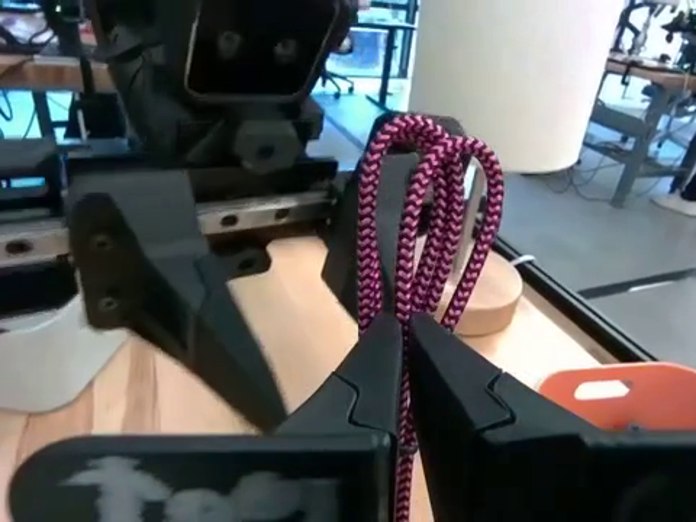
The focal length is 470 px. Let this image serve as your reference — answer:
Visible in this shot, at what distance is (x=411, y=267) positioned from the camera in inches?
4.18

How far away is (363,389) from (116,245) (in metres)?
0.09

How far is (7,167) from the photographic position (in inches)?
4.68

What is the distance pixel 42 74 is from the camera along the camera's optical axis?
1275 millimetres

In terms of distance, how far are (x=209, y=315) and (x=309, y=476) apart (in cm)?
9.2

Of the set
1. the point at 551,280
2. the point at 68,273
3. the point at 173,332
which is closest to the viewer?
the point at 173,332

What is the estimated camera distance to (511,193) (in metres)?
3.16

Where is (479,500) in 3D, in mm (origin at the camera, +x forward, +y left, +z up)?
(64, -18, -33)

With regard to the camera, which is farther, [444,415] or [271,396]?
[271,396]

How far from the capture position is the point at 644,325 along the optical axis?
1.99 meters

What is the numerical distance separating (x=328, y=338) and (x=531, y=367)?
0.19m

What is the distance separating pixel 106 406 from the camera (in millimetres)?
351

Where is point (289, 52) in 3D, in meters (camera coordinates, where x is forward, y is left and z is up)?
(0.153, 0.019, 0.067)

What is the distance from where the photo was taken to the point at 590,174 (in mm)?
3627

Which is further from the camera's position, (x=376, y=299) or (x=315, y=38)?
(x=315, y=38)

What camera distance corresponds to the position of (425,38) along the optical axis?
1.198 feet

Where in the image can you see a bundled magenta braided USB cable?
(416, 218)

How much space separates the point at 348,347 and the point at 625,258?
8.439ft
